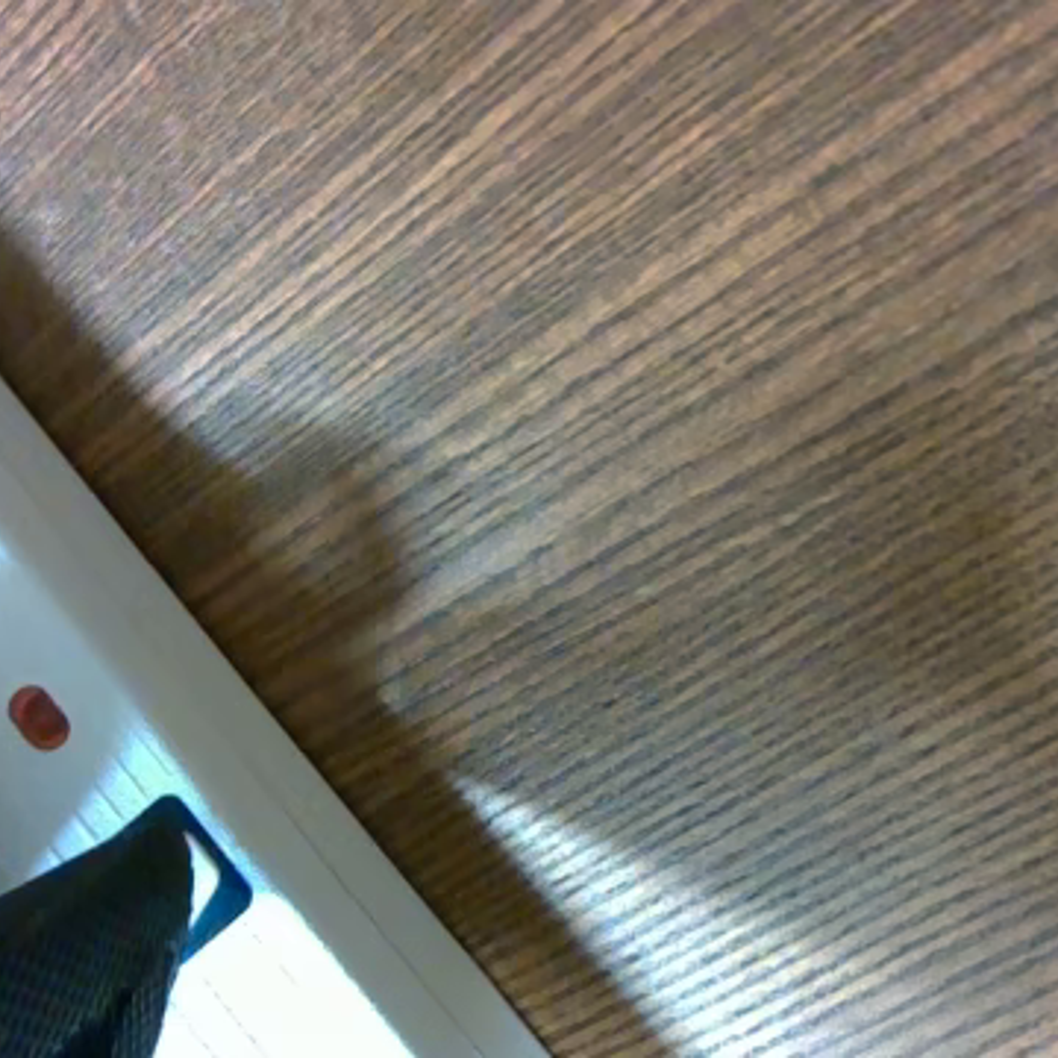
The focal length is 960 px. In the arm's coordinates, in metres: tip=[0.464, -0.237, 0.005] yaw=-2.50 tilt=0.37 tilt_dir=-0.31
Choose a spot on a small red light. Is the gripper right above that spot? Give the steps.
Small red light: at (42, 721)
Going straight down, the gripper lands at: (678, 811)
Gap right in the picture ≈ -0.064 m
Gap up in the picture ≈ 0.013 m
Picture right, in the arm's axes = (cos(yaw), sin(yaw)) = (cos(-2.50), sin(-2.50)) = (-0.801, -0.598)
Picture up, in the arm's axes = (-sin(yaw), cos(yaw)) = (0.598, -0.801)
Move = gap right * picture right + gap up * picture up = -0.064 * (-0.801, -0.598) + 0.013 * (0.598, -0.801) = (0.059, 0.028) m
Goal = tip + move = (0.464, -0.237) + (0.059, 0.028) = (0.523, -0.209) m
Length of the move = sqrt(0.059^2 + 0.028^2) = 0.065 m
Lined up (within 0.02 m)? 0.065 >= 0.02, so no
